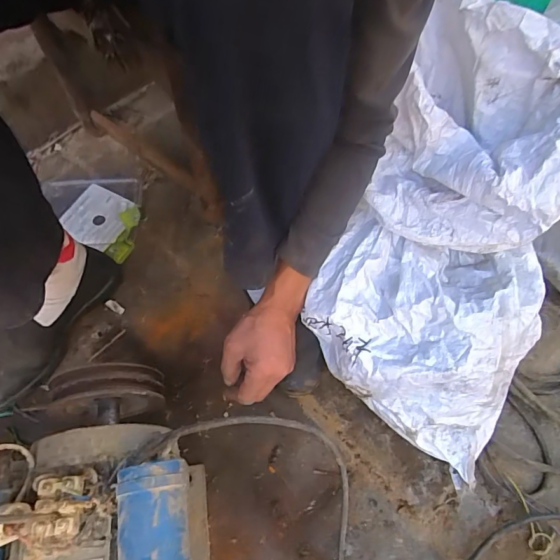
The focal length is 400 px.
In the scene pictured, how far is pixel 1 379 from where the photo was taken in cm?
55.2

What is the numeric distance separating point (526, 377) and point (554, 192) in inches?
11.69

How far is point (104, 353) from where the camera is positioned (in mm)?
609

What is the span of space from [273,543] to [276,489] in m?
0.062

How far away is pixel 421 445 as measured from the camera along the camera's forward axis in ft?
1.555

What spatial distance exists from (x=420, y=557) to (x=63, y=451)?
1.369 feet

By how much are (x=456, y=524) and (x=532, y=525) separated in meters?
0.094

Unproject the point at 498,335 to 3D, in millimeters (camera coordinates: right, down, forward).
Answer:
(239, 61, 415)

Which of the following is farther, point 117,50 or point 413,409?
point 117,50

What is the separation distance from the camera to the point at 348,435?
1.722 ft

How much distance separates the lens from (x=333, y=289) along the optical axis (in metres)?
0.494

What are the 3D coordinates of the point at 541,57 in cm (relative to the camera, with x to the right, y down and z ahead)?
(27.5, -23.1, 42.5)

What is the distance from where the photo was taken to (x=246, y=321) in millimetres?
499

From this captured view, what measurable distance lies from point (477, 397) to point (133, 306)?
516 millimetres

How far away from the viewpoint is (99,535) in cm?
33.3

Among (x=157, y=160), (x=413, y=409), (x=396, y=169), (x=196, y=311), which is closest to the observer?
(x=413, y=409)

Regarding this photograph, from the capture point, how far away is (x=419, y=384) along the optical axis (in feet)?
1.445

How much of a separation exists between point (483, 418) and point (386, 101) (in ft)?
1.240

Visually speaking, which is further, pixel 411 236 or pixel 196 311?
pixel 196 311

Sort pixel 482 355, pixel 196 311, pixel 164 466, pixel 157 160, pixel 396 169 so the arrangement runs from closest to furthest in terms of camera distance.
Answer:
pixel 164 466 → pixel 482 355 → pixel 396 169 → pixel 196 311 → pixel 157 160

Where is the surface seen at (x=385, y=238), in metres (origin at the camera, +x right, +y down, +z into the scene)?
(0.132, -0.050, 0.495)

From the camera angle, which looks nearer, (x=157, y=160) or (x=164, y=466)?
(x=164, y=466)

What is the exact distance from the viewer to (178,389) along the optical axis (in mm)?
568
